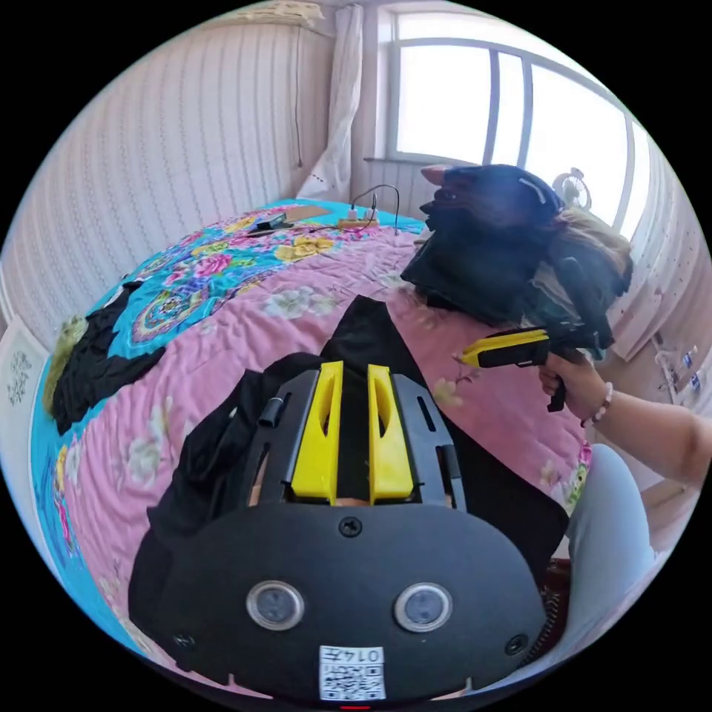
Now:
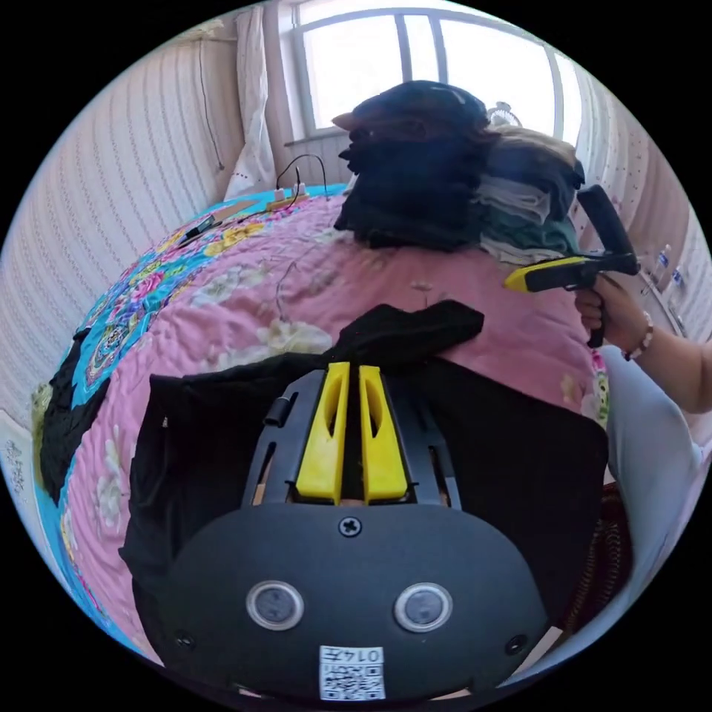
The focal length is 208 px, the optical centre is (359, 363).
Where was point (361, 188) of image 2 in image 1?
[433, 251]
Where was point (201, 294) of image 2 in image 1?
[272, 303]
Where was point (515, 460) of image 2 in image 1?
[485, 513]
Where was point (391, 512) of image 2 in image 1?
on the gripper
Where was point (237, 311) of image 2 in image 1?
[306, 334]
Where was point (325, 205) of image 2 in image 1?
[393, 240]
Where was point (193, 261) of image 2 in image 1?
[263, 259]
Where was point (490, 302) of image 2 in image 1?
[510, 385]
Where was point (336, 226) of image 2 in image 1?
[402, 275]
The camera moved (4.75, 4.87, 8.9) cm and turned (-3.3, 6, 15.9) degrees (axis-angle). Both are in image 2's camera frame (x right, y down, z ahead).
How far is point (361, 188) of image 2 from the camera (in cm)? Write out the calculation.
Match in image 1: (433, 251)
Lens distortion: too large to triangulate
Depth: about 37.4 cm
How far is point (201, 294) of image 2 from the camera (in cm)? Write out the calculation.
Match in image 1: (272, 303)
Lens distortion: too large to triangulate
Depth: about 38.8 cm
